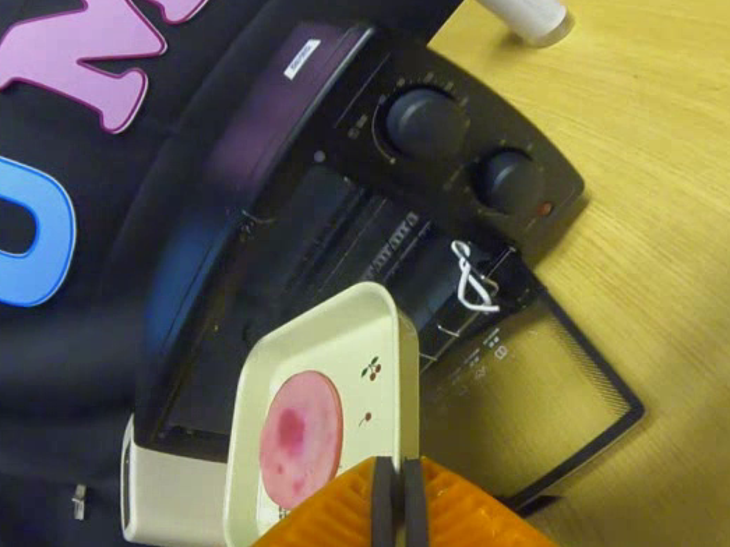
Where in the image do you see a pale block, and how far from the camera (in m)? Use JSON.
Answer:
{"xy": [168, 493], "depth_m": 0.455}

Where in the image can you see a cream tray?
[356, 335]

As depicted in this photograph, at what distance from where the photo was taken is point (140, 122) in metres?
0.612

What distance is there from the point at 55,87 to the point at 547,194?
2.335 ft

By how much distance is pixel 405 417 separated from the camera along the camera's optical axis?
0.499ft

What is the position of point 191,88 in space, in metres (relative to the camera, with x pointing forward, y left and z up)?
(0.611, 0.268, 0.323)

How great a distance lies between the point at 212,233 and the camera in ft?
0.756

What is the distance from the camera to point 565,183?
257 millimetres

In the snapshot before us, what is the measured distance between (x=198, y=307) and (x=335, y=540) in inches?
6.52

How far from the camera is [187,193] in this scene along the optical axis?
694 mm

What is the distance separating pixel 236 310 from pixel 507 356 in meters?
0.184

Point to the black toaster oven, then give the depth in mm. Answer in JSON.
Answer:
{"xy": [325, 177], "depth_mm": 208}

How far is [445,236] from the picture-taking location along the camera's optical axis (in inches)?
9.97

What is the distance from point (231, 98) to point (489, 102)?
55.0 cm

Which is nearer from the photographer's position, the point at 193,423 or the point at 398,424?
the point at 398,424

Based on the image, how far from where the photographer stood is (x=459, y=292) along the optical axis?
0.270 metres

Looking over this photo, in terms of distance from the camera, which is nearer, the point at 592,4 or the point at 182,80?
the point at 592,4

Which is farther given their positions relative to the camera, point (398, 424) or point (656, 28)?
point (656, 28)

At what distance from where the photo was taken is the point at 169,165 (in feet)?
2.171

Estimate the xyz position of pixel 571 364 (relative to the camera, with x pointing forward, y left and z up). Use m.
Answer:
(0.258, -0.127, -0.065)
